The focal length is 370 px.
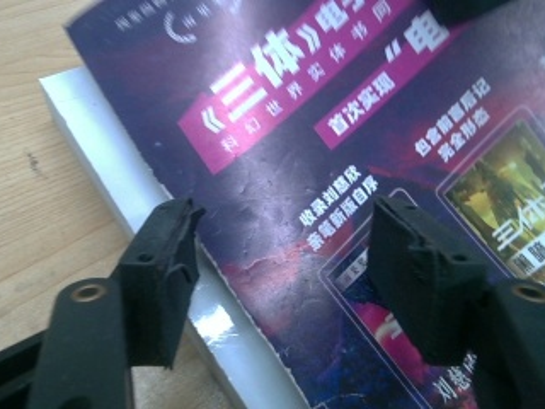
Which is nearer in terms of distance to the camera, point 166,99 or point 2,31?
point 166,99

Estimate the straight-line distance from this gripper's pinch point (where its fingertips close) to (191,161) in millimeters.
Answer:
36

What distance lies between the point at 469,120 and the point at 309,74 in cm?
5.6

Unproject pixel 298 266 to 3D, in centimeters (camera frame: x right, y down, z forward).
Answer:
(0.8, 1.9, 11.4)

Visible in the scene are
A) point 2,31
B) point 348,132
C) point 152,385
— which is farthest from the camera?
point 2,31

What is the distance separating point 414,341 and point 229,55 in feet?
0.345

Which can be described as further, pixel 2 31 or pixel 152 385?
pixel 2 31

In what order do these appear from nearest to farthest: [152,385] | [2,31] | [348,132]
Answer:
[152,385], [348,132], [2,31]

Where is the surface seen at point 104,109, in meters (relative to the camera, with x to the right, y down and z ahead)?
(-0.061, -0.034, 0.130)

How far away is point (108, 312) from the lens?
2.32 inches

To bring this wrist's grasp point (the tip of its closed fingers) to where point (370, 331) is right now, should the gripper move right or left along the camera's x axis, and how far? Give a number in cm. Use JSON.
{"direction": "right", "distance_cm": 2.7}

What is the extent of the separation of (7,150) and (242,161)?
9.9 centimetres

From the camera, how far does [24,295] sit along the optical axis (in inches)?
4.44

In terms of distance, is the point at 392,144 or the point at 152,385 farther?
the point at 392,144

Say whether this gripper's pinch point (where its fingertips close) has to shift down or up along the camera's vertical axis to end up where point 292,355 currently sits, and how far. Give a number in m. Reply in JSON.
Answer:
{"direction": "down", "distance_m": 0.036}

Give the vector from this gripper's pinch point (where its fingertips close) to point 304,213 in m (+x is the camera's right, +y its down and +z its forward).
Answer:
(0.009, -0.005, 0.005)

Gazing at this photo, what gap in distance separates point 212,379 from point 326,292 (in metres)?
0.043

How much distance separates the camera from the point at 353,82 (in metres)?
0.130

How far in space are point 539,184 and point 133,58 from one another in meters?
0.144

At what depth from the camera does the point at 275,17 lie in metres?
0.132

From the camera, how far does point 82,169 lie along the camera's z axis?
14.2cm

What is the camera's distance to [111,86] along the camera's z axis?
12.6cm

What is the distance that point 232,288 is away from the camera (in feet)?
0.361

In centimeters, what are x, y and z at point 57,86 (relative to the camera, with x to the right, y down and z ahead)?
(-8.0, -4.4, 13.1)

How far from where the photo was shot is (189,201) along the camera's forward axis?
0.097 meters

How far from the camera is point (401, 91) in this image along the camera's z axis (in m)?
0.130

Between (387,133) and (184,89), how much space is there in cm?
7.1
